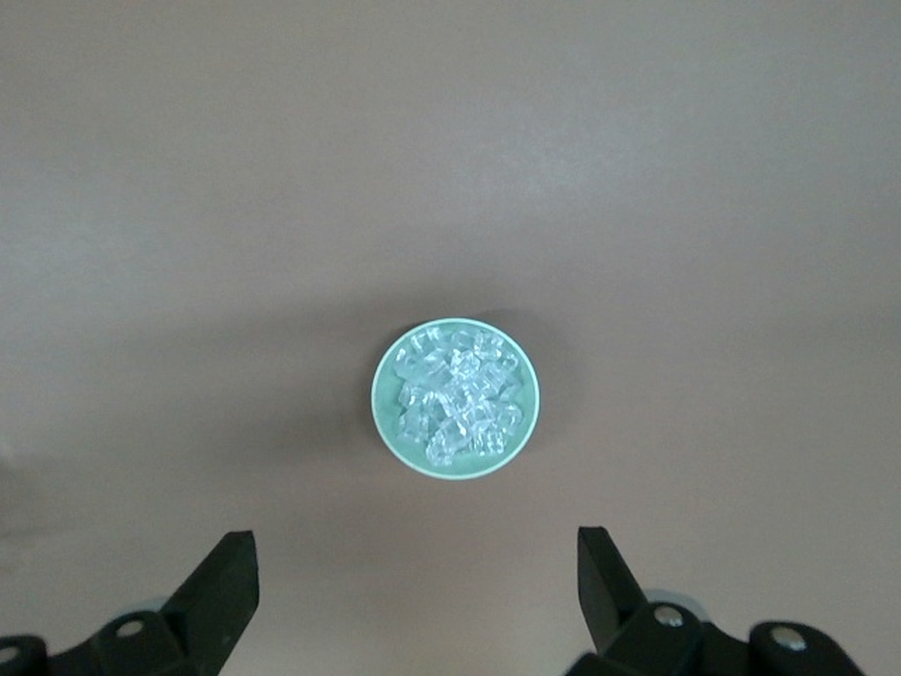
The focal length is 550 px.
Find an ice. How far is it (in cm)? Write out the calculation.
Pixel: (459, 396)
Endpoints: (455, 331), (463, 455)
Span in pixels = √((463 - 455)² + (455 - 331)²) = 124 px
Actual span ≈ 10.3 cm
Depth = focal length · actual span / span in pixels = 550 · 10.3 / 124 = 45.7 cm
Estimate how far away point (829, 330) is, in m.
0.468
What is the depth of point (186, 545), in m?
0.526
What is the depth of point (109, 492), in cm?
51.6
